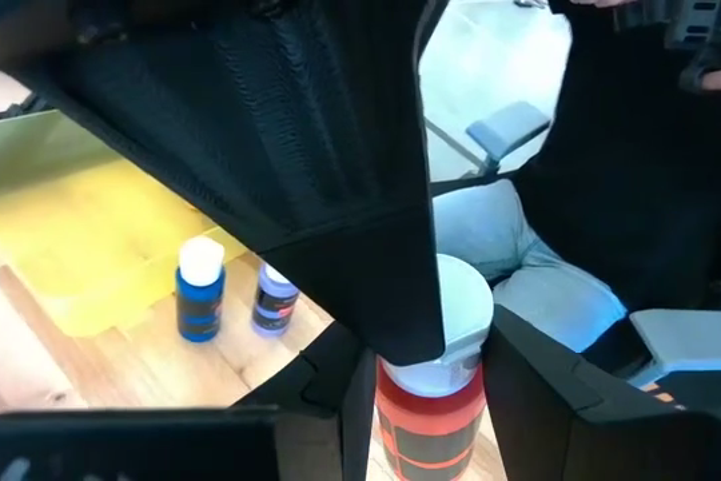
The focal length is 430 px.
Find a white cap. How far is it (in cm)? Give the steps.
Pixel: (200, 254)
Edge pixels: (201, 237), (201, 286)
Apparent span = 286 - 237 = 49 px
Physical span: about 3.4 cm
Depth = focal length * physical span / apparent span = 430 * 3.4 / 49 = 29.8 cm
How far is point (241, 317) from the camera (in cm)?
38.2
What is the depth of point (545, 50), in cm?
259.0
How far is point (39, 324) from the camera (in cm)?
32.3
